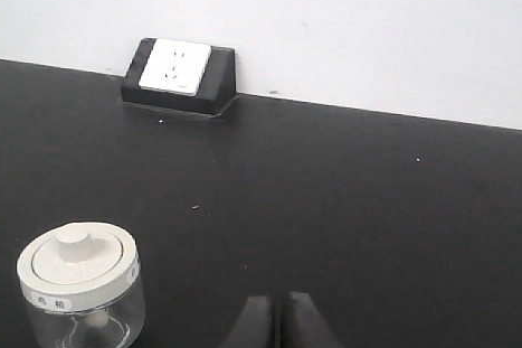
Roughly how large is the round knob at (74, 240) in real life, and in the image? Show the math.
True size ~ 2.6 cm
Edges: (74, 224), (74, 262)
Size in the image = 262 - 224 = 38 px
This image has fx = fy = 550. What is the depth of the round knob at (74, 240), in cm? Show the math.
Distance from the camera = focal length * true size / size in the image = 550 * 2.6 / 38 = 37.6 cm
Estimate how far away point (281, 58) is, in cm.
79.2
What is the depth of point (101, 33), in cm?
85.3
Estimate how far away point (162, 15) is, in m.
0.807
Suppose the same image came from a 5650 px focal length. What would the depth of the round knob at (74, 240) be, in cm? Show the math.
Distance from the camera = focal length * true size / size in the image = 5650 * 2.6 / 38 = 386.6 cm
